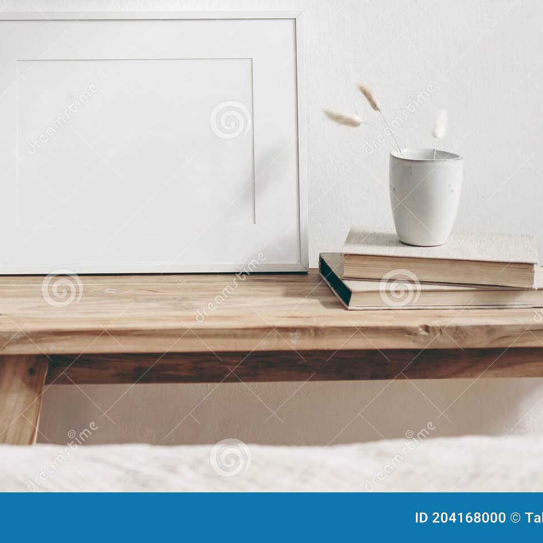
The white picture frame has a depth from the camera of 41.0 inches.
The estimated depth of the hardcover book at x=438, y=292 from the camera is 36.5 inches.
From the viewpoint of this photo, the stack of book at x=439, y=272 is 36.7 inches away.
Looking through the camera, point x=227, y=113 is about 41.1 inches away.
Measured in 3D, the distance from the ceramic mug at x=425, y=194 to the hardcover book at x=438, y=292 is 3.6 inches.
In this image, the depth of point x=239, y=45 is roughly 41.0 inches.
